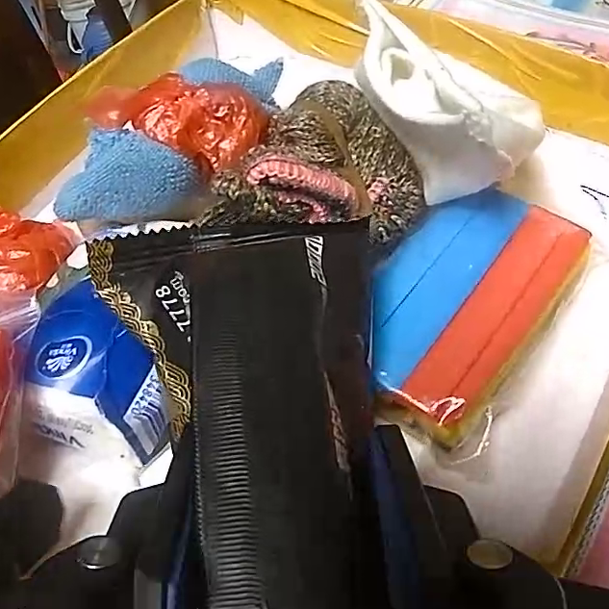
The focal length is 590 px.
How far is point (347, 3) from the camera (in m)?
0.233
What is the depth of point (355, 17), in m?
0.235
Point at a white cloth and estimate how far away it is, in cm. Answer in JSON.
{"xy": [468, 128], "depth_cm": 14.8}
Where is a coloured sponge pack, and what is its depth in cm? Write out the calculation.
Position in the image: (478, 276)
Endpoints: (395, 250), (528, 345)
Span in the image = √((528 - 395)² + (345 - 250)²) = 163 px
Real span ≈ 4.6 cm
Depth = focal length · real span / span in the image = 590 · 4.6 / 163 = 16.7 cm
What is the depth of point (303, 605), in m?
0.082
